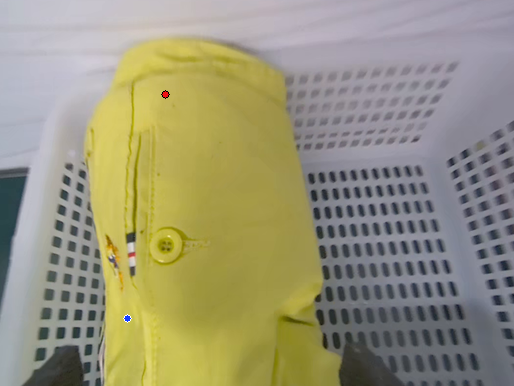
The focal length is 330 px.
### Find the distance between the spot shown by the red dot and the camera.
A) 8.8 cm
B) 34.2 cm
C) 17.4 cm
C)

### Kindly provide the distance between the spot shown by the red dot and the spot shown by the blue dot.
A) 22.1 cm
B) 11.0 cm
B)

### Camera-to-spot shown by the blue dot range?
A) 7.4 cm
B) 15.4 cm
B)

